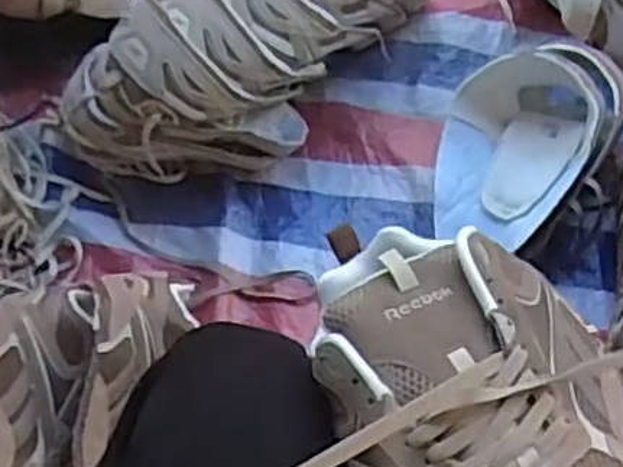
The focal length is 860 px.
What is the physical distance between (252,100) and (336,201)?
155mm

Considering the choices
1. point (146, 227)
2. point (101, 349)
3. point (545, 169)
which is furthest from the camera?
point (146, 227)

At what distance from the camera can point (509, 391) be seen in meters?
0.395

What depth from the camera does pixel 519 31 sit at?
3.619 feet

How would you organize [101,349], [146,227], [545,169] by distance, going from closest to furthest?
[101,349] < [545,169] < [146,227]

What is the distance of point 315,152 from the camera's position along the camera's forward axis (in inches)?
41.96

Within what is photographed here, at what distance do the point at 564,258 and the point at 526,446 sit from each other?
60.6cm

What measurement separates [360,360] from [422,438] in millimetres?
49

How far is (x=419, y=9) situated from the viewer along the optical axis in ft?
3.774

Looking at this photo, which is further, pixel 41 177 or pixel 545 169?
pixel 41 177

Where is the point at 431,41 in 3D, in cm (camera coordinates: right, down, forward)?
(15.8, -25.0, 113.1)

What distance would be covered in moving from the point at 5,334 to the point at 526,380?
541mm

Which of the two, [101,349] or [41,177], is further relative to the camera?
[41,177]

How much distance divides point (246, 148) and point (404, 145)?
0.618ft

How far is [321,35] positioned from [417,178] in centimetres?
19.5

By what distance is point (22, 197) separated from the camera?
105.3 centimetres

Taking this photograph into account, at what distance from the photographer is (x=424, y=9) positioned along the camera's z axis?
3.788 ft

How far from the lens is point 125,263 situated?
99.7 cm

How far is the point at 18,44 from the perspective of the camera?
1137mm

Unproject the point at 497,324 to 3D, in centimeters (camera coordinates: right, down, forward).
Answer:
(9.2, 4.5, 41.4)

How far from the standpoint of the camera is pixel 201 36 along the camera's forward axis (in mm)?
927

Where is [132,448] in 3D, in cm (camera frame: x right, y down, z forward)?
(-8.8, 10.7, 43.4)

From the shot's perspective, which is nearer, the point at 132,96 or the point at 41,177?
the point at 132,96
